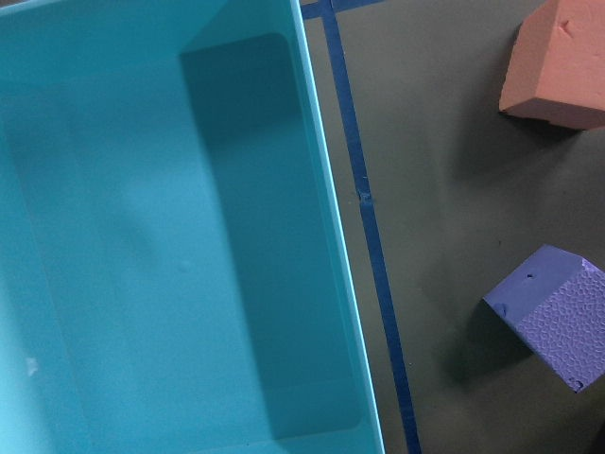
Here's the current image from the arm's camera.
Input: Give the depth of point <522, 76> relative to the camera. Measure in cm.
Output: It's 28.6 centimeters away.
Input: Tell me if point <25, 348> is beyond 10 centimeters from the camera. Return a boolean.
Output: True
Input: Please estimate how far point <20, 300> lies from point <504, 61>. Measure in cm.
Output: roughly 38.4 centimeters
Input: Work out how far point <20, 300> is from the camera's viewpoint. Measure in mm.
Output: It's about 319 millimeters away.
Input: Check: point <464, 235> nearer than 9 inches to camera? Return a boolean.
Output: False
